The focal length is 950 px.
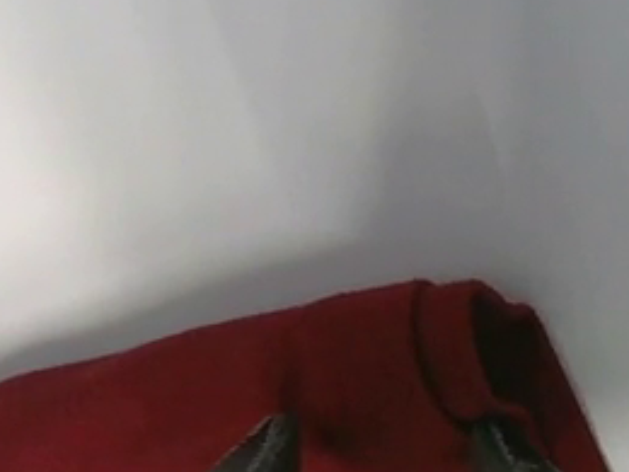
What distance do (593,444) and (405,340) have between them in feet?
0.112

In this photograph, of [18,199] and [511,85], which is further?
[18,199]

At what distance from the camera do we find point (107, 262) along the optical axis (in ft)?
0.577

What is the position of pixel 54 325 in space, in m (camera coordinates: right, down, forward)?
(-0.051, 0.018, 0.186)

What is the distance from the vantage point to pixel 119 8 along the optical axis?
0.155 m

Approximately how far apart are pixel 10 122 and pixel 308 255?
0.059m

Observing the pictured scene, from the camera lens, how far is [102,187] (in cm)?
17.0

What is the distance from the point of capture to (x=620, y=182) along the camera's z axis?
0.441 ft

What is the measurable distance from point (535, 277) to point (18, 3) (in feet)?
0.314

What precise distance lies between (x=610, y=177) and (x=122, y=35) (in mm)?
80

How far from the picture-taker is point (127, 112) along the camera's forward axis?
0.533ft

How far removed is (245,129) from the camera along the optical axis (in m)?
0.154

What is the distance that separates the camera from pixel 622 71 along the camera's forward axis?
0.424 ft

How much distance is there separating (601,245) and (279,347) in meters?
0.054

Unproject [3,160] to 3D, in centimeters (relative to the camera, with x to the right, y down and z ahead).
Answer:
(-5.6, -1.3, 17.7)

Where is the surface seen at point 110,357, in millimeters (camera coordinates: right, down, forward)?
(-37, 22, 175)

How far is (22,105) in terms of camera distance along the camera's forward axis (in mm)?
171

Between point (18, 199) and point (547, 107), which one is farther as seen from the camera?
point (18, 199)

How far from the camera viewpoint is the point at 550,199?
139 millimetres
